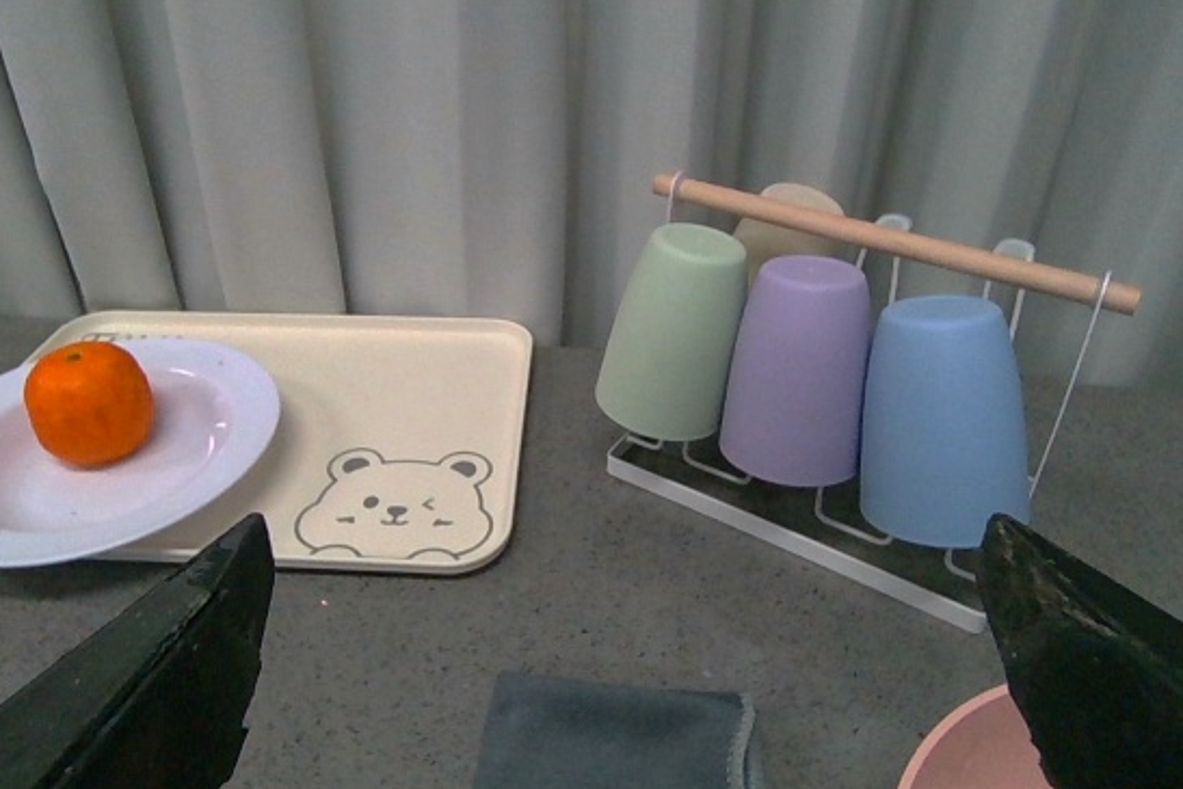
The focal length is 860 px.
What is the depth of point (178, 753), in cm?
7.9
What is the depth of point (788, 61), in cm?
60.6
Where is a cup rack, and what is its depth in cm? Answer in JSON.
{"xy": [902, 236], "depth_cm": 44.7}
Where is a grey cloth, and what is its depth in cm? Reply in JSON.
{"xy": [610, 766], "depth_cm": 36.3}
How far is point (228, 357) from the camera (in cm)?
61.3
